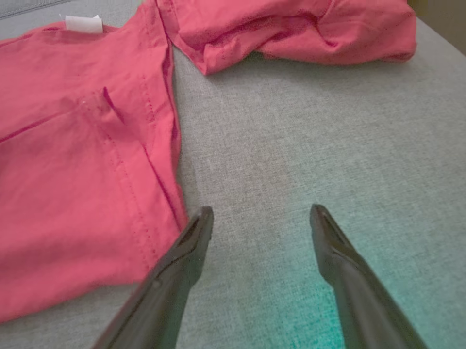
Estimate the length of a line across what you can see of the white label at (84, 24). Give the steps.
Actual span: about 2.8 cm
Opposite edges: (65, 24), (103, 24)
Apparent span = 103 - 65 = 38 px
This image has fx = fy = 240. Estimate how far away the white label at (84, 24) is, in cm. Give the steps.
Distance = focal length * actual span / apparent span = 240 * 2.8 / 38 = 17.7 cm
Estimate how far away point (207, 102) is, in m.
0.151
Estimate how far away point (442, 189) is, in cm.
12.7
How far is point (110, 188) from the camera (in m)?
0.114
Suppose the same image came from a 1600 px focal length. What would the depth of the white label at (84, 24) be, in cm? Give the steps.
Distance = focal length * actual span / apparent span = 1600 * 2.8 / 38 = 117.9 cm
